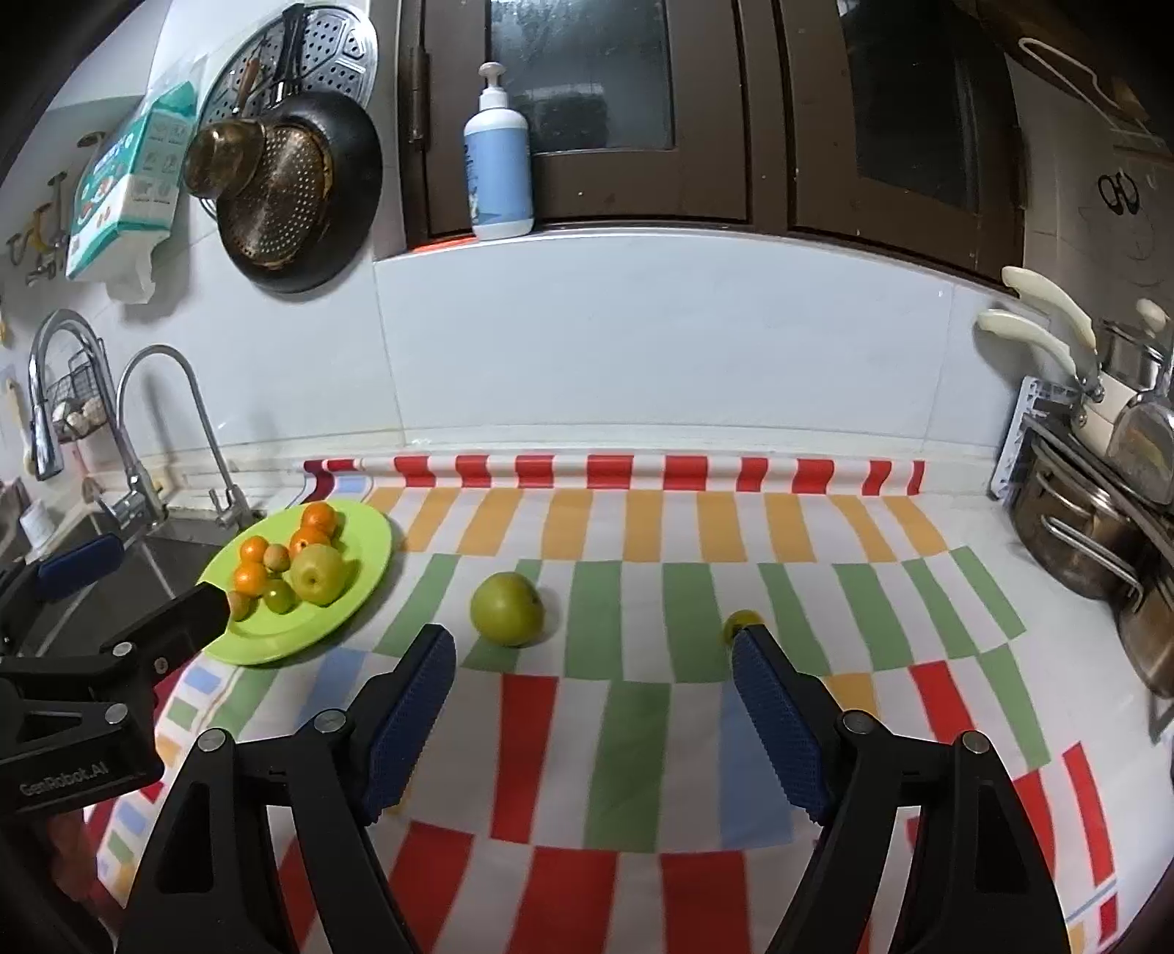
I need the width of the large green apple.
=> 4.9 cm.
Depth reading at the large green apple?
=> 27.2 cm.
